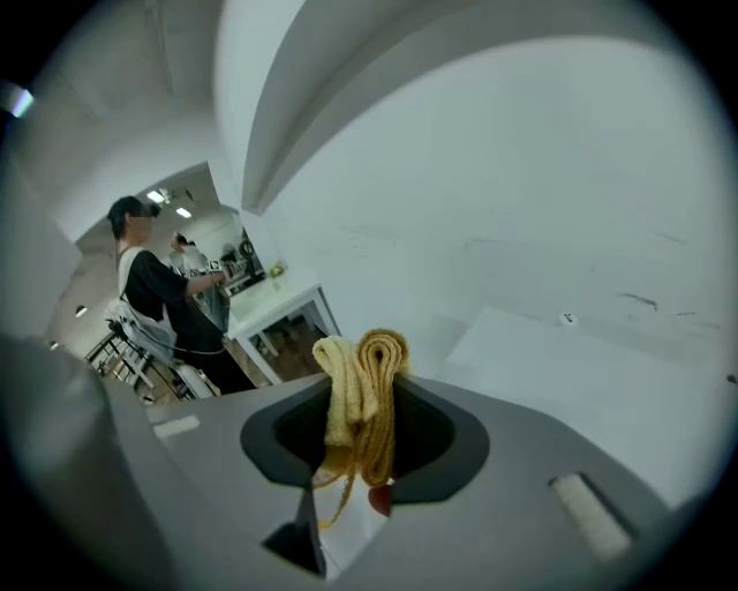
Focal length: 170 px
the cloth at pixel (x=363, y=391) camera depth (cm): 8.0
pixel (x=347, y=242) distance to camera (cm): 59.9
camera range to pixel (x=376, y=224) (cm): 44.9
point-to-point distance pixel (x=263, y=246)–pixel (x=347, y=242) (cm): 162.3
viewer distance to pixel (x=442, y=336) (cm): 45.6
